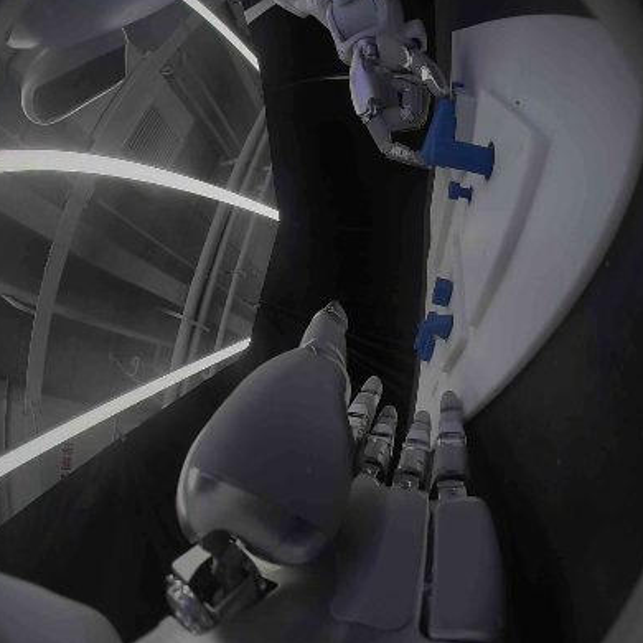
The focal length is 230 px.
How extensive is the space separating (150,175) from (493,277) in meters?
1.857

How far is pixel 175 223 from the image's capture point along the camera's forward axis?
85.31 inches

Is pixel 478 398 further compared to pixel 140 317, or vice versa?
pixel 140 317

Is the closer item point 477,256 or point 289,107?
point 477,256

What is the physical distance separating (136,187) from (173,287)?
1.008 meters

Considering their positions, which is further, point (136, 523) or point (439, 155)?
point (136, 523)

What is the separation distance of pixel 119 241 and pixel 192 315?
101.2cm

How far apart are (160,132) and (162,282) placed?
1405mm

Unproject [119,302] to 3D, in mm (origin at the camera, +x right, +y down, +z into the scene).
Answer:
(-2043, -183, 1709)

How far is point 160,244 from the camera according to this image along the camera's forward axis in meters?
2.019

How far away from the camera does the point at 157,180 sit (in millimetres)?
1215

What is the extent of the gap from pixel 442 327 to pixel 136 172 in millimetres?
1809

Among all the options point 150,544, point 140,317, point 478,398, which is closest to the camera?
point 478,398

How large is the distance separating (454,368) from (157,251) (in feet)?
8.972

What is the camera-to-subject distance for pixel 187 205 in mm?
2247

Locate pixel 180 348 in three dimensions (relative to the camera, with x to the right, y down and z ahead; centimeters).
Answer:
(-154.2, 22.6, 215.0)

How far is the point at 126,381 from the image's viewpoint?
1.948 meters

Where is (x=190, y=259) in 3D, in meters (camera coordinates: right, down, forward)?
(-1.612, -0.631, 2.451)

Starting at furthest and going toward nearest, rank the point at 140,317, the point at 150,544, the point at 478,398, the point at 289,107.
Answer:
the point at 140,317, the point at 289,107, the point at 150,544, the point at 478,398

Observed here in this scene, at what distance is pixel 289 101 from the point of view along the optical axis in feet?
4.022

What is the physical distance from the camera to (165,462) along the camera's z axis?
28.85 inches

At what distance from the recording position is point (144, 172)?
1122 mm

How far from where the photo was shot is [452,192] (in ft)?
0.500
